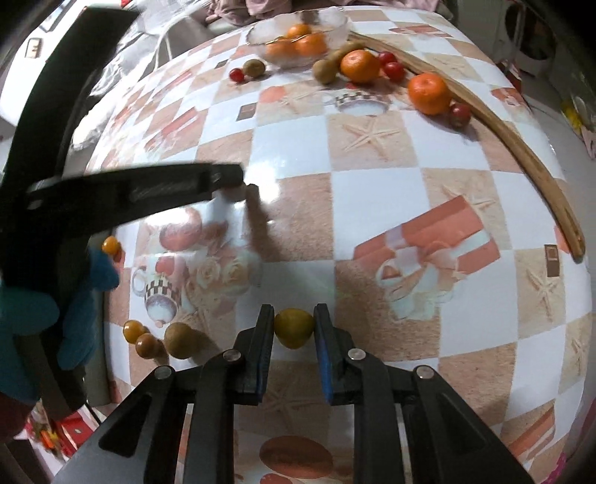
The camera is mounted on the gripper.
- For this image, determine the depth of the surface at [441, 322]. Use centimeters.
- About 11.2 centimeters
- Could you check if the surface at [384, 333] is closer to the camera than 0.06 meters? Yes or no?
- No
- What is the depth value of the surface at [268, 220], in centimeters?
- About 16.0 centimeters
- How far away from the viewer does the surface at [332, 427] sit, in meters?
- About 0.114 meters
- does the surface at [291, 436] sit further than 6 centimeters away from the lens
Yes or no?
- Yes
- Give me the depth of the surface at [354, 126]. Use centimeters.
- About 16.0 centimeters
